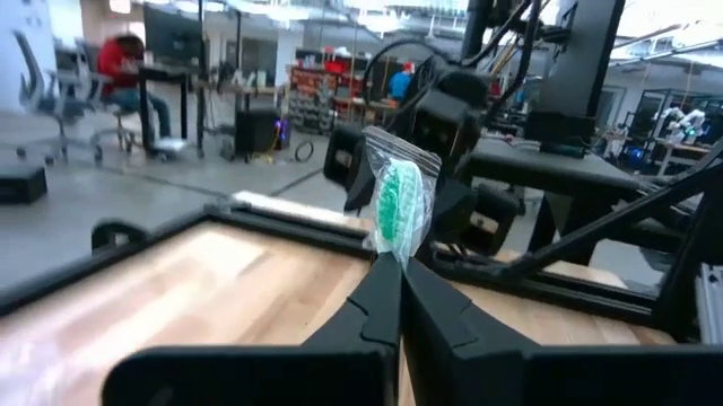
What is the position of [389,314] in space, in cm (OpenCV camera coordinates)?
(0.5, 2.1, 7.0)

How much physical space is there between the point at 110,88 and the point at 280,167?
5.898 feet

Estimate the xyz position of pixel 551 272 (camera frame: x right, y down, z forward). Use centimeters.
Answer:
(30.1, 10.7, 58.6)

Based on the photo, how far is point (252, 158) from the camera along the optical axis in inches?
164.18

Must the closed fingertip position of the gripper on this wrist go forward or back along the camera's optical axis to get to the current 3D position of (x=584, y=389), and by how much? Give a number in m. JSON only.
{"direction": "back", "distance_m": 0.073}

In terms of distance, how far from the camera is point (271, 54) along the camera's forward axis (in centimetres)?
461.3

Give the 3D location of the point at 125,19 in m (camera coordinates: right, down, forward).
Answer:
(-2.863, -2.241, 4.337)

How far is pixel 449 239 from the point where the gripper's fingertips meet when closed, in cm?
23.0

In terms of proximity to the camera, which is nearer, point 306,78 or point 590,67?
point 590,67

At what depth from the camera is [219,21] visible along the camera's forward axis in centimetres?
429.1

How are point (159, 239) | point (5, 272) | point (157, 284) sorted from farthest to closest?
1. point (5, 272)
2. point (159, 239)
3. point (157, 284)

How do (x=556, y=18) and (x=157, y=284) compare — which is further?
(x=556, y=18)

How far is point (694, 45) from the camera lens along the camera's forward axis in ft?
12.118

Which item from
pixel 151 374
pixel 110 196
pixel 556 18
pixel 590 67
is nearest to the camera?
pixel 151 374

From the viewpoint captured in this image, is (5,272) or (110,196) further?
(110,196)

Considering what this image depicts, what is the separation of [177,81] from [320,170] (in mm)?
1641

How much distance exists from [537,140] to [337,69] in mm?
4001

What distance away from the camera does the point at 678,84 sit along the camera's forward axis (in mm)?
3841

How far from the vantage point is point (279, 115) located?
437.1 cm

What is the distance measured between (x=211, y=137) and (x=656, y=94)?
201.72 inches

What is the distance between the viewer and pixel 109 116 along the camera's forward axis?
3.891 metres

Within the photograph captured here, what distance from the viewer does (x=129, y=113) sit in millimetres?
3668

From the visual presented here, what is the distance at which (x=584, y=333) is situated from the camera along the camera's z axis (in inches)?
18.49

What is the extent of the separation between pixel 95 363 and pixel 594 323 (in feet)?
1.903

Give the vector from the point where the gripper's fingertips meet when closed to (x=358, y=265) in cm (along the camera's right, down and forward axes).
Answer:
(-1.9, 7.1, 44.7)

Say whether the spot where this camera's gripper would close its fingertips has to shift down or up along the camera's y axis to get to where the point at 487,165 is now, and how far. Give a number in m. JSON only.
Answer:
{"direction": "up", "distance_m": 0.114}

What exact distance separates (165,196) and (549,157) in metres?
2.795
